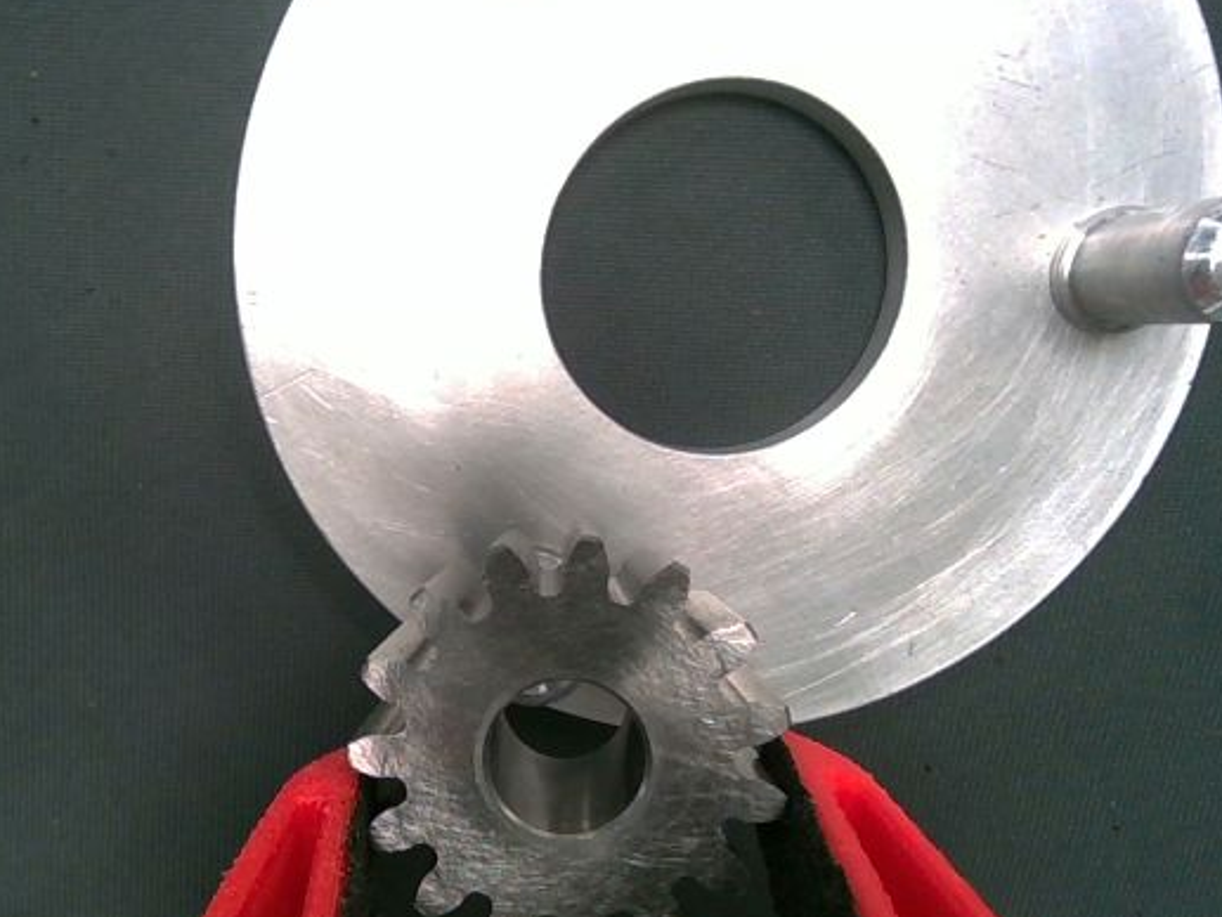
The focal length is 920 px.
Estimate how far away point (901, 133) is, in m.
0.12
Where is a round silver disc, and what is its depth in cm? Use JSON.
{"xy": [1010, 105], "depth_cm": 11.8}
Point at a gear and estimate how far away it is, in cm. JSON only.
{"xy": [585, 837], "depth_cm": 8.6}
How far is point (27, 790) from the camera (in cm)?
15.2
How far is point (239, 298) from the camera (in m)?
0.12
